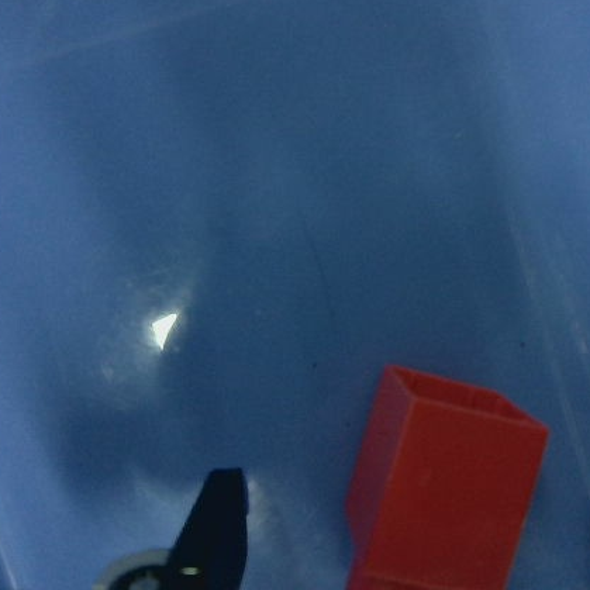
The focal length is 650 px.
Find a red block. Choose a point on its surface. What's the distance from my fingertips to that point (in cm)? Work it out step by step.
Where the fingertips would meet: at (416, 488), depth ~ 16.0 cm
Red block: at (451, 455), depth ~ 13.3 cm
Ahead = object depth - fingertip depth = 13.3 - 16.0 = -2.7 cm
Right of the fingertips ~ 0.5 cm
Down from the fingertips ~ -1.6 cm
Total distance = sqrt(ahead**2 + right**2 + down**2) = sqrt((-2.7)**2 + 0.5**2 + (-1.6)**2) = 3.2 cm
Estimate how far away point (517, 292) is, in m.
0.166
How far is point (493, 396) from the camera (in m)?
0.154
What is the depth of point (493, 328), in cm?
16.6
